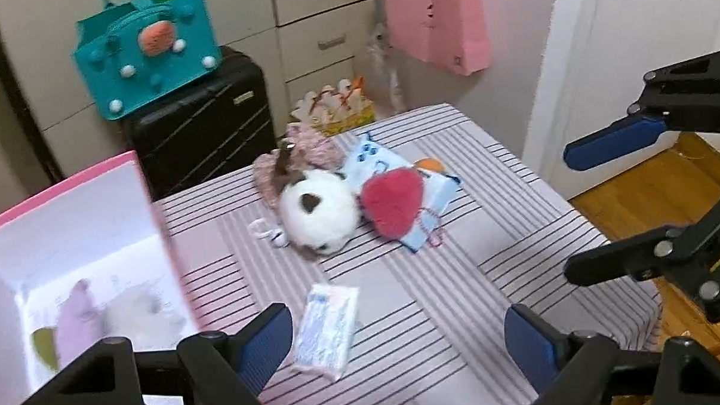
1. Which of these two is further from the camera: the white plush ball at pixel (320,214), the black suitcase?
black suitcase
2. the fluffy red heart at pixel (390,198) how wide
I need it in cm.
6.0
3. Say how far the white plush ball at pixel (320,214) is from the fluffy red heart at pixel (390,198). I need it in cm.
6.3
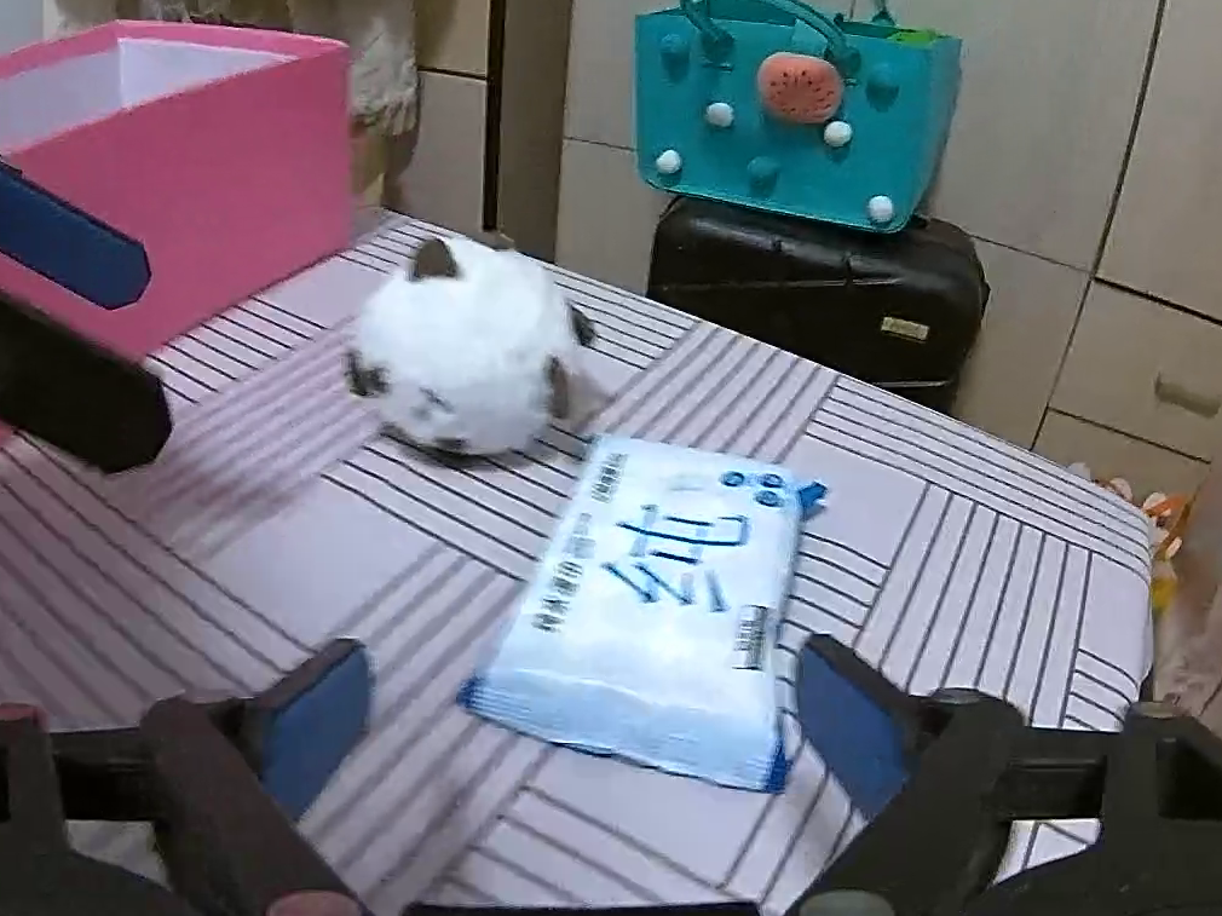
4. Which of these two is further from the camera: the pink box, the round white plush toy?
pink box
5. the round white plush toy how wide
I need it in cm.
7.4
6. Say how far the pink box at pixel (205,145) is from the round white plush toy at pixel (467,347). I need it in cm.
16.5
